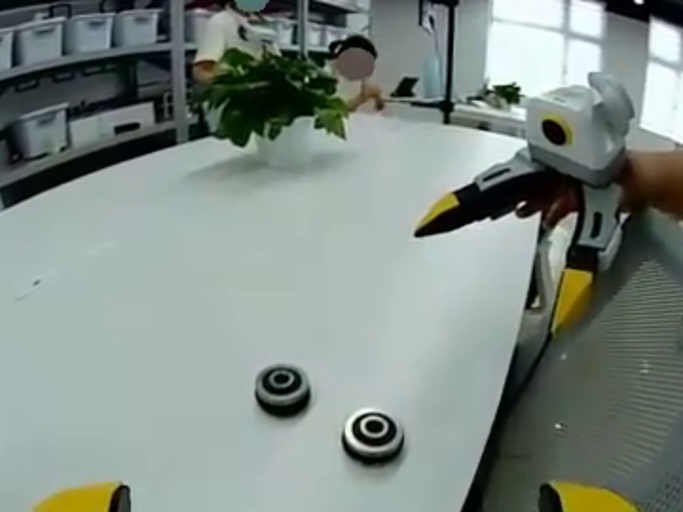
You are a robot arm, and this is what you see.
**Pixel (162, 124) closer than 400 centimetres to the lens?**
yes

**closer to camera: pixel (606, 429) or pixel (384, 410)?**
pixel (606, 429)

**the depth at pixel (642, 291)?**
roughly 24.3 centimetres

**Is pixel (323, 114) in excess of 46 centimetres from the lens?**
yes

